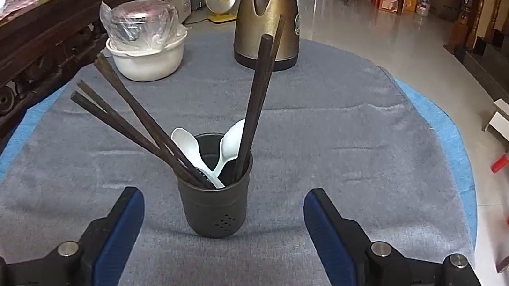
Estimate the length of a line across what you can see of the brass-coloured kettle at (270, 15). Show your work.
Actual size ≈ 13.8 cm
Opposite edges: (237, 13), (298, 18)
Apparent size = sqrt((298 - 237)^2 + (18 - 13)^2) = 61 px
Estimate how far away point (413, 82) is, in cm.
181.6
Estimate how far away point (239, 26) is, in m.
0.646
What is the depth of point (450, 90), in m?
1.747
